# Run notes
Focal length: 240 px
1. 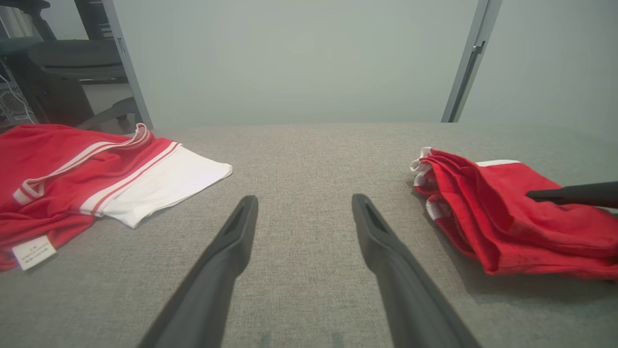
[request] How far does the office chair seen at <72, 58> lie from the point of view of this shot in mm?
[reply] Somewhere near 859mm.
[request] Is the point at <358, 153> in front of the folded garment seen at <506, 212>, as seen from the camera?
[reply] No.
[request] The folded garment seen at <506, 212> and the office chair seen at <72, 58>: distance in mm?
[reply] About 1320mm apart.
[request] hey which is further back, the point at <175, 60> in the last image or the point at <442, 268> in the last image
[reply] The point at <175, 60> in the last image, it's more distant.
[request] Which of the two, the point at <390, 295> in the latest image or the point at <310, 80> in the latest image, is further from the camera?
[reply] The point at <310, 80> in the latest image, I'd say.
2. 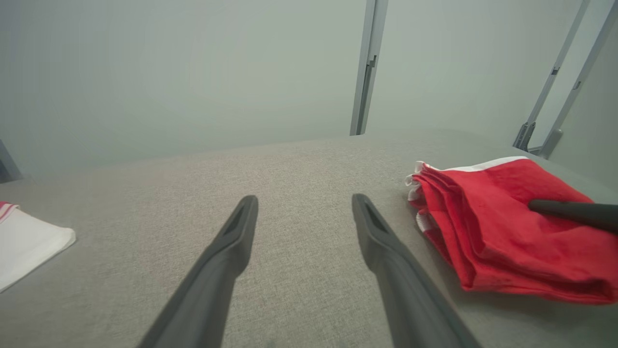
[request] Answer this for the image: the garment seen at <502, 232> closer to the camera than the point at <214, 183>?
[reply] Yes.
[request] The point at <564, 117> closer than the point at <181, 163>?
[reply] No.
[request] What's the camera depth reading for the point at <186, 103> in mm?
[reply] About 629mm from the camera.
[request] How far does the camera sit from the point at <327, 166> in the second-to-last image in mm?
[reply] It's about 315mm away.
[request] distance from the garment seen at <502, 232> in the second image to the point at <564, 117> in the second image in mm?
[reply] They're about 1344mm apart.
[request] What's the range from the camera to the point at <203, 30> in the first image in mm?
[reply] Depth: 619mm.
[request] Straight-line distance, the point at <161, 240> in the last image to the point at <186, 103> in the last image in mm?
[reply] 505mm
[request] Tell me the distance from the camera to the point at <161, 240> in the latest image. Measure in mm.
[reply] 224mm or so.
